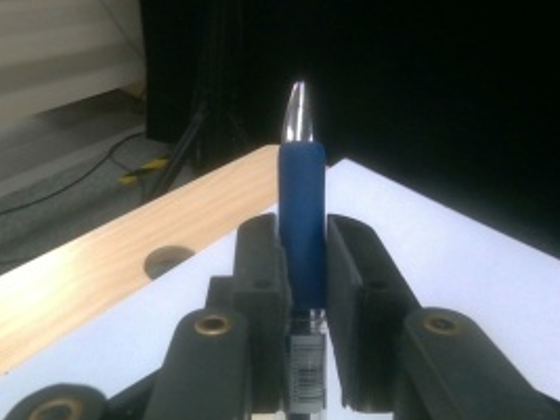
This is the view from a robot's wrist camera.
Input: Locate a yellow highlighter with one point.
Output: No yellow highlighter in view, so I can't say.
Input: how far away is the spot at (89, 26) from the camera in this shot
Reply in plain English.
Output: The spot at (89, 26) sits about 127.5 centimetres away.
